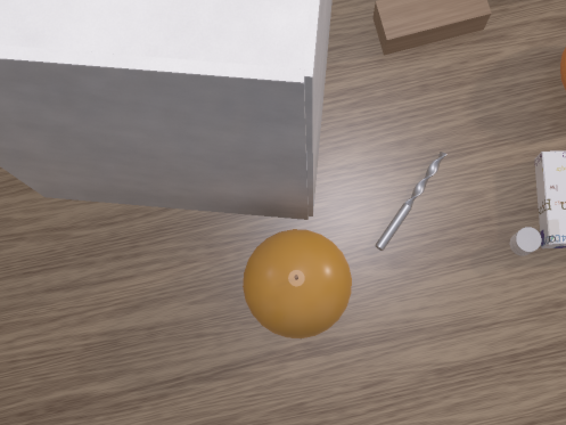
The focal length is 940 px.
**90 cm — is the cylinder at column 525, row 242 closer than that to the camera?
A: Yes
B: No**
A

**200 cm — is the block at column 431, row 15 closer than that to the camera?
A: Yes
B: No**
A

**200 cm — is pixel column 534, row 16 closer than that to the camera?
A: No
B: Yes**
B

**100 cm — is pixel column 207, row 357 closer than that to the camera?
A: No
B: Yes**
B

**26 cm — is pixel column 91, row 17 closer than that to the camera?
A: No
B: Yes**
A

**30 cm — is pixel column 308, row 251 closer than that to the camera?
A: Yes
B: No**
B

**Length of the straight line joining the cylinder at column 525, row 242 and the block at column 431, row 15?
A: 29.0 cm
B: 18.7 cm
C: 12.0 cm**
B

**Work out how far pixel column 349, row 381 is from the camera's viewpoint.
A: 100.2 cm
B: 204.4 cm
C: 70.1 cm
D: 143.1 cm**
C

